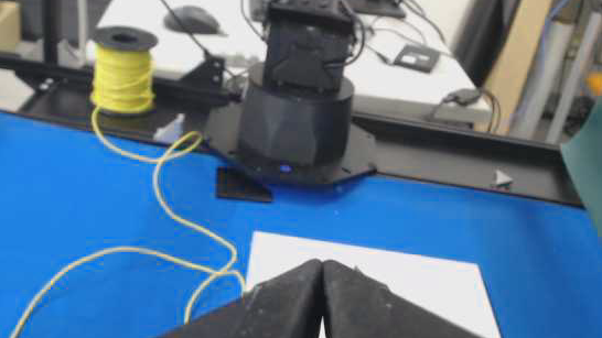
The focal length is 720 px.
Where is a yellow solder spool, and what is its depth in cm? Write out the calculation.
Pixel: (127, 71)
Opposite edges: (121, 115), (126, 27)
Apparent size = √((126 − 121)² + (115 − 27)²) = 88 px
Physical size ≈ 10.6 cm
Depth = focal length × physical size ÷ apparent size = 720 × 10.6 ÷ 88 = 86.7 cm
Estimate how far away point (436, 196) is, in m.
0.820
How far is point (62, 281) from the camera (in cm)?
57.4
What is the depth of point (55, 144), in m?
0.766
